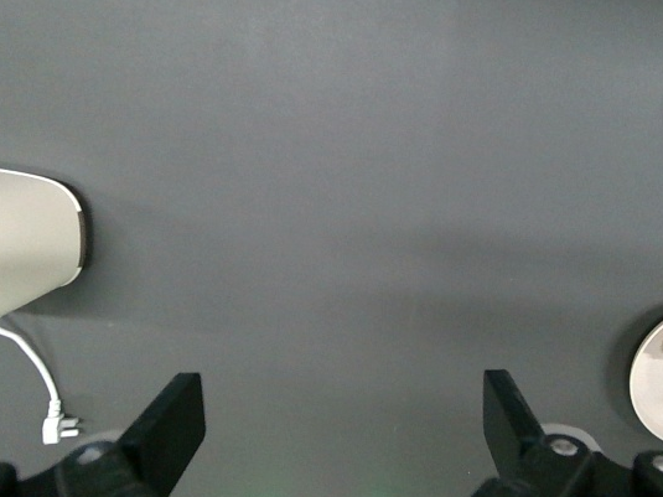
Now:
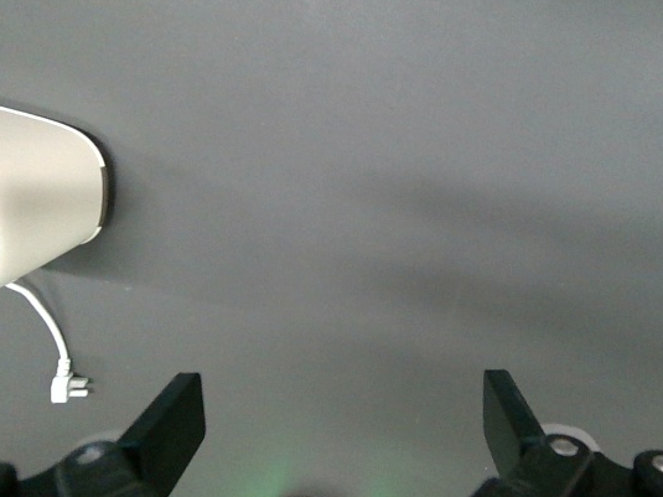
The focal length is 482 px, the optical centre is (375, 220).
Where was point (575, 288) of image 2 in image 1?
[524, 283]
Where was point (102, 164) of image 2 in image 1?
[78, 209]
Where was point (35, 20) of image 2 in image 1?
[14, 89]
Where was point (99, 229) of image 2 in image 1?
[80, 270]
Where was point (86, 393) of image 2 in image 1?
[76, 433]
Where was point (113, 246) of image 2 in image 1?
[94, 286]
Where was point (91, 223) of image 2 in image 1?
[71, 264]
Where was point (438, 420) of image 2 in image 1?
[414, 428]
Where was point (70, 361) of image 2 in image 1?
[60, 402]
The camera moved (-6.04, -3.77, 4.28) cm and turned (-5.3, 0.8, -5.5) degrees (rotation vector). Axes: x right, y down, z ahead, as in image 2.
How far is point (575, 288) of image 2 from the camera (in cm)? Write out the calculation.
In image 1: (524, 283)
Lens distortion: small
Corrected for the turn = (524, 283) rotated by (5.3, -0.8, 5.5) degrees = (511, 251)
Parallax in x = 511 − 575 = -64 px
Pixels from centre = 511 − 375 = 136 px
Depth = (focal length × move right − pixels from centre × move ahead) / parallax = (482 × (-6.04) − 136 × 4.28) / (-64) = (-2911.28 − 582.08) / (-64) = -3493.36 / (-64) = 54.6 cm
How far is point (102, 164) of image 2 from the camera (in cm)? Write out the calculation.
In image 1: (78, 209)
Lens distortion: small
Corrected for the turn = (78, 209) rotated by (5.3, -0.8, 5.5) degrees = (70, 135)
Parallax in x = 70 − 102 = -32 px
Pixels from centre = 70 − 375 = -305 px
Depth = (focal length × move right − pixels from centre × move ahead) / parallax = (482 × (-6.04) − (-305) × 4.28) / (-32) = (-2911.28 − (-1305.4)) / (-32) = -1605.88 / (-32) = 50.2 cm
